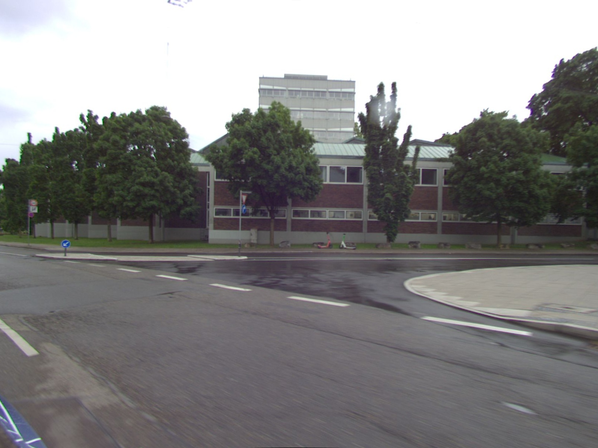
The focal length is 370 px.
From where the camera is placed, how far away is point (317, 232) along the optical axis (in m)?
34.5

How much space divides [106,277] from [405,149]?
22.8m

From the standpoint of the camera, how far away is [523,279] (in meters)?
13.5

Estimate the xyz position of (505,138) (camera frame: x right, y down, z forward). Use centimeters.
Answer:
(1559, -626, 2806)

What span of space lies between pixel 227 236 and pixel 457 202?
802 inches

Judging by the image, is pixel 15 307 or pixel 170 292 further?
pixel 170 292

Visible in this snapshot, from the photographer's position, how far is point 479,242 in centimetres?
3530

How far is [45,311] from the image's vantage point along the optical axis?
8242mm

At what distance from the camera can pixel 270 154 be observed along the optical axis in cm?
2649

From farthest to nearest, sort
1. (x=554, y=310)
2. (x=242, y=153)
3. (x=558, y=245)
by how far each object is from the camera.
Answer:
(x=558, y=245)
(x=242, y=153)
(x=554, y=310)

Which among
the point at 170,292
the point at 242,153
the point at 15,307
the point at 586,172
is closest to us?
the point at 15,307

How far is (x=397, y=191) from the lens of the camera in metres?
31.5

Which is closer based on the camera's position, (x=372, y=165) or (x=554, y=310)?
(x=554, y=310)

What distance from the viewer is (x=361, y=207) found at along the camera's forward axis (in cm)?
3471

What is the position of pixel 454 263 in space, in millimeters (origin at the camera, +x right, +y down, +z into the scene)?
(8518, 2108, 20406)

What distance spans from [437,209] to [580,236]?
1423 centimetres

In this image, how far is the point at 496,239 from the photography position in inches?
1395

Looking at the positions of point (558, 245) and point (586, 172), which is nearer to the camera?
point (586, 172)

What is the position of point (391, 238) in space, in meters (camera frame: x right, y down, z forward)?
(7.42, 1.14, 29.80)

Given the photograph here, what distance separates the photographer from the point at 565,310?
7.34m

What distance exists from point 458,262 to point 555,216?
21.5 m

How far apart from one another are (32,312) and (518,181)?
1146 inches

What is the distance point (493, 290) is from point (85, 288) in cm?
1238
